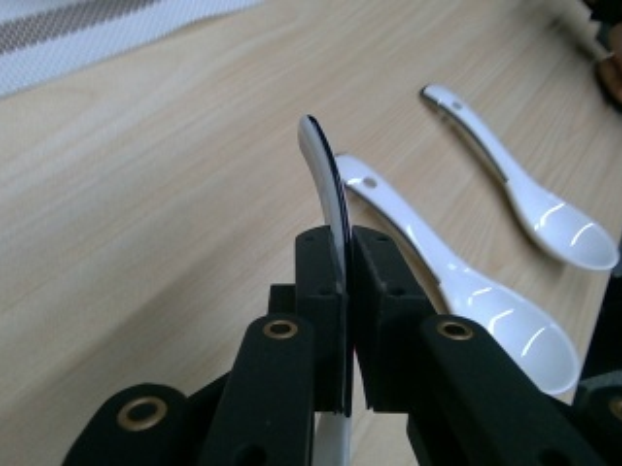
more distant of point x=471, y=55 / point x=358, y=115: Point x=471, y=55.
point x=572, y=292 observed depth: 0.23m.
point x=508, y=222 z-depth: 0.23m.
point x=471, y=55 → point x=572, y=292 length: 0.16m.
